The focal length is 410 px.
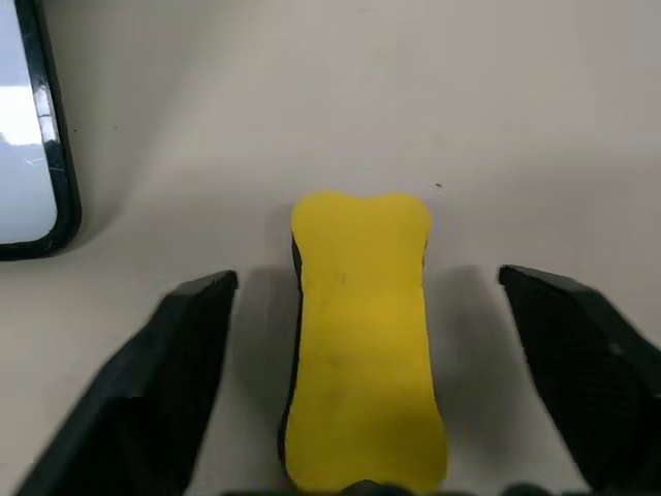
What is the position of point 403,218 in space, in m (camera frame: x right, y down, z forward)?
(0.019, -0.007, 0.102)

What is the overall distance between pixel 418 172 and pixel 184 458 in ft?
0.32

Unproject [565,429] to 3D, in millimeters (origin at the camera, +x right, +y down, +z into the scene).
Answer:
(46, 35, 77)

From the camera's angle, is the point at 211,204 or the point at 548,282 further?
the point at 211,204

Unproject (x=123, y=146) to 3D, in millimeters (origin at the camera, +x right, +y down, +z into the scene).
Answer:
(-58, -29, 116)

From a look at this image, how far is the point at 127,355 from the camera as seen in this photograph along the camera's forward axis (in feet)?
0.21

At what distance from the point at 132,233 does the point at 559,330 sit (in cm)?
10.5

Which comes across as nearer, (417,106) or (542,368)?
(542,368)

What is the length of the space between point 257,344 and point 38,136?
2.95 inches

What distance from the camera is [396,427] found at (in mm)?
83

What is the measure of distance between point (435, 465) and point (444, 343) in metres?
0.03

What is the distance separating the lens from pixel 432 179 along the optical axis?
0.12 m

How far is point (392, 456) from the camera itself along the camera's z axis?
0.267ft

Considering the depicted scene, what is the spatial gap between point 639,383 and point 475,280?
5.2 centimetres

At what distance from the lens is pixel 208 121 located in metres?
0.12

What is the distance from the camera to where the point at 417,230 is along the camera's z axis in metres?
0.10

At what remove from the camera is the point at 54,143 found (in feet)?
0.33

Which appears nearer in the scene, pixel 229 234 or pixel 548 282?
pixel 548 282

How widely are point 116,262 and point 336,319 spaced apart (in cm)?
6.2

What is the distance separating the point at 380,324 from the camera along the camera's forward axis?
0.09 m

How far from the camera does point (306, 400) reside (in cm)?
8.5
